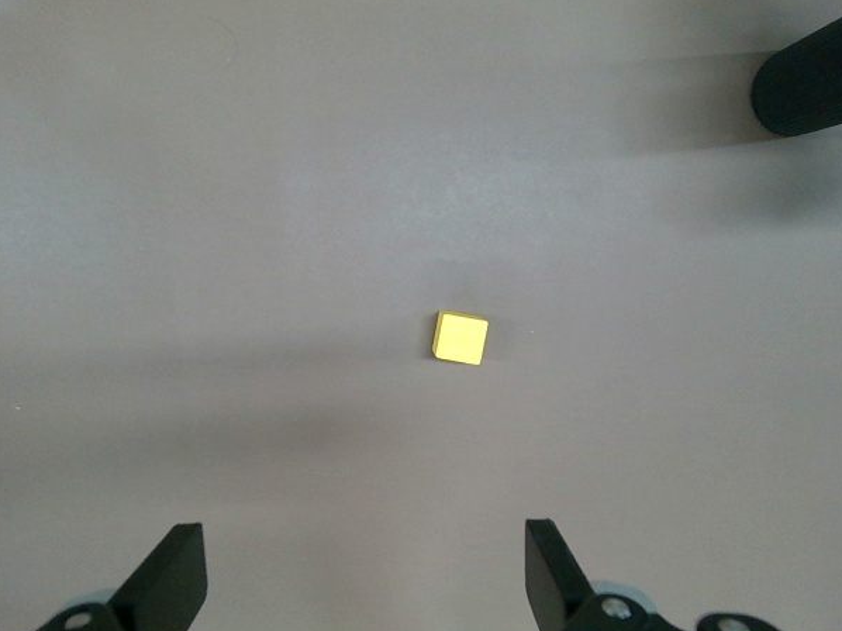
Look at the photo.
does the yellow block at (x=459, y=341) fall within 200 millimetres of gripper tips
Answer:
no
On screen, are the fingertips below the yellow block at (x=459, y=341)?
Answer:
yes
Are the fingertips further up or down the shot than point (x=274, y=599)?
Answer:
up
